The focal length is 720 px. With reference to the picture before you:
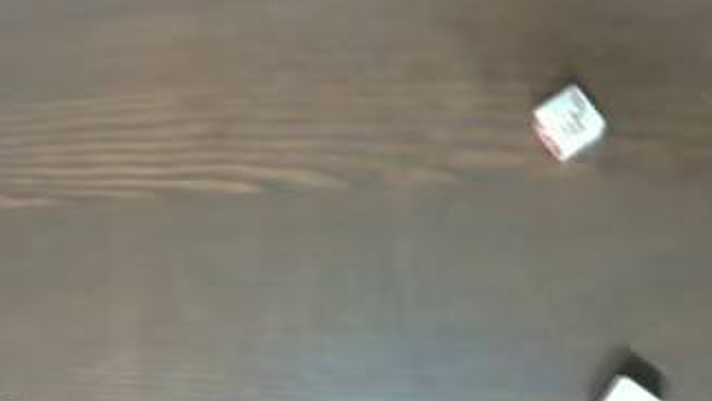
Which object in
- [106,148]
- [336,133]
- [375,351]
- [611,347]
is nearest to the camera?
[611,347]

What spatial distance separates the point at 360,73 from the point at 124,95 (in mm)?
179

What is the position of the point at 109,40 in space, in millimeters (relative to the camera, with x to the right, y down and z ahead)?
(-188, -122, 542)

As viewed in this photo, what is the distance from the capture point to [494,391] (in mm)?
435

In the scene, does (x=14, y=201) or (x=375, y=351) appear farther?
(x=14, y=201)

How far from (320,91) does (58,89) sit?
0.682ft

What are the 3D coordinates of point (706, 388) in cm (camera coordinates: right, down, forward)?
(20.1, 10.8, 41.2)

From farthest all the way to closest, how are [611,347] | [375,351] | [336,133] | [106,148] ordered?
1. [106,148]
2. [336,133]
3. [375,351]
4. [611,347]

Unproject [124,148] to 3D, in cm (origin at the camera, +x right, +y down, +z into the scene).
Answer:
(-16.9, -3.8, 52.1)

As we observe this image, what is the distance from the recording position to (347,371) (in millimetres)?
456

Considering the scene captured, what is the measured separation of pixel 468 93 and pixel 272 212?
15.4cm

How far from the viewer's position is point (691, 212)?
43.2 cm

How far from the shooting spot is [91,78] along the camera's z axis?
1.767ft

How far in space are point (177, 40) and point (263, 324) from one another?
0.22 metres

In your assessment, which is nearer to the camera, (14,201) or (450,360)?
(450,360)

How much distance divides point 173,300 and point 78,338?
0.07m

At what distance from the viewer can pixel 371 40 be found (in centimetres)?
49.7

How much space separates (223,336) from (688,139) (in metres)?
0.32

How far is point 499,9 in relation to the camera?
48.3 cm

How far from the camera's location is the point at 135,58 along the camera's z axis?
534 mm

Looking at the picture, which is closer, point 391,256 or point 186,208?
point 391,256

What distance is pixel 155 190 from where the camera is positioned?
509 mm

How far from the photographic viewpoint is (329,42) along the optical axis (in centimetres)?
50.4
